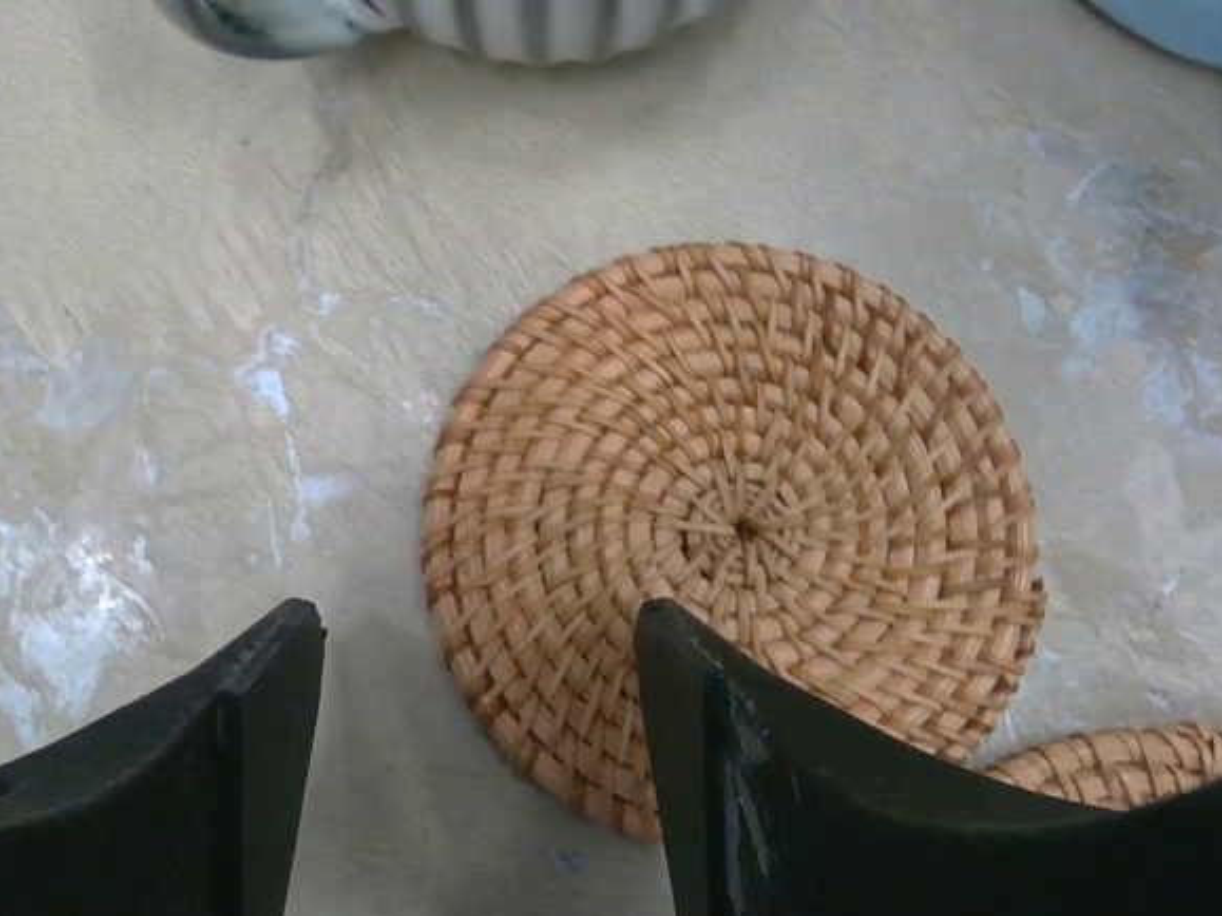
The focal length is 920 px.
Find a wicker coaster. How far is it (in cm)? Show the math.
Location: (729, 448)
Edges: (429, 599), (1015, 453)
Size in pixels = sqrt((1015 - 429)^2 + (599 - 453)^2) = 604 px
Actual size: about 10.6 cm
Depth = focal length * actual size / size in pixels = 920 * 10.6 / 604 = 16.1 cm
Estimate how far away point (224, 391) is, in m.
0.17
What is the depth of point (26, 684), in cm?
16.4
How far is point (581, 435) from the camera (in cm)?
16.2
